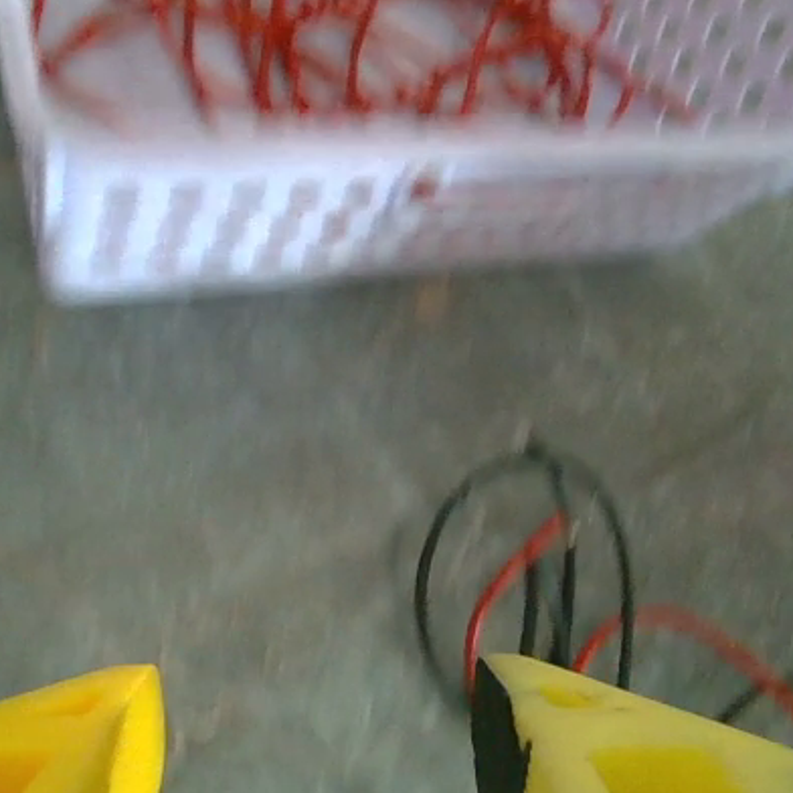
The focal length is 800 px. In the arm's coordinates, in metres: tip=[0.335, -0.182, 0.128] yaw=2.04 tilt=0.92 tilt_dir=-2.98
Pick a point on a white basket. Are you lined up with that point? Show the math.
White basket: at (181, 207)
Going straight down, the gripper lands at: (145, 728)
Gap right in the image ≈ -0.010 m (measured parallel to the ground, though from here the point appears right of the landing spot)
Gap up in the image ≈ 0.109 m
Image right, in the arm's axes = (cos(yaw), sin(yaw)) = (cos(2.04), sin(2.04)) = (-0.452, 0.892)
Image up, in the arm's axes = (-sin(yaw), cos(yaw)) = (-0.892, -0.452)
Move = gap right × image right + gap up × image up = -0.010 × (-0.452, 0.892) + 0.109 × (-0.892, -0.452) = (-0.093, -0.058) m
Goal = tip + move = (0.335, -0.182) + (-0.093, -0.058) = (0.242, -0.240) m
Distance to move = √((-0.093)² + (-0.058)²) = 0.110 m
Lined up (within 0.02 m)? 0.110 ≥ 0.02, so no
